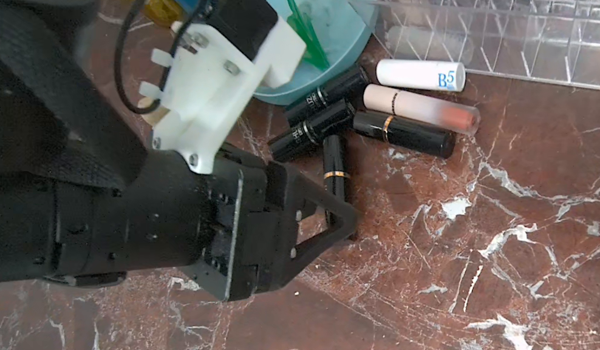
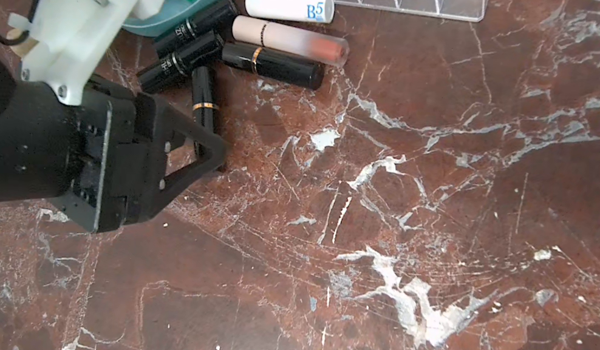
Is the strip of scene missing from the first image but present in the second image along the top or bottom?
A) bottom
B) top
A) bottom
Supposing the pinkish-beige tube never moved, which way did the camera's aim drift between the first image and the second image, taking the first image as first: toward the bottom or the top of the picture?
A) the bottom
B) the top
A) the bottom
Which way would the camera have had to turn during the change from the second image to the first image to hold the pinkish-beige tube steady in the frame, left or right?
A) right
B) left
A) right
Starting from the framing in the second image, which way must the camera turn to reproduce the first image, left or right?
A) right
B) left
B) left
